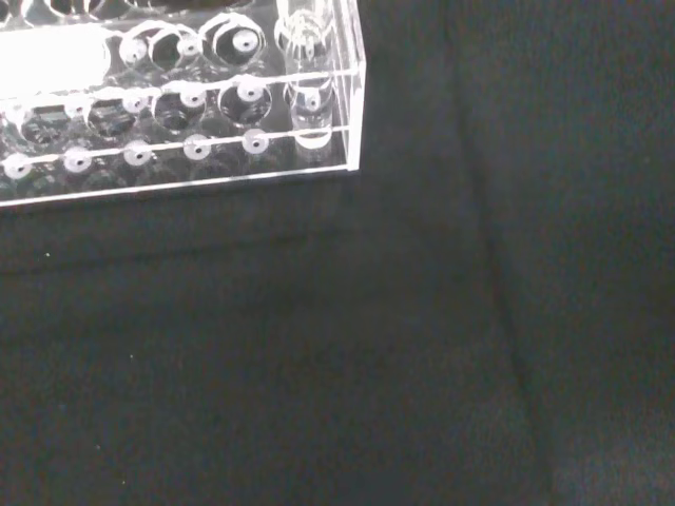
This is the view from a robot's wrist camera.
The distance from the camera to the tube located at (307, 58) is 21.3 centimetres.
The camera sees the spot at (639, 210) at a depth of 26.4 centimetres.
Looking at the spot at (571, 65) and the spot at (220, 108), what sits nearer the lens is the spot at (220, 108).
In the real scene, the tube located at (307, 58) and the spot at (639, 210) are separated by 14.9 centimetres, point to point.
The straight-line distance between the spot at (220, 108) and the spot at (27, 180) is 8.9 centimetres.
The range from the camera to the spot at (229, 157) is 26.7 centimetres.
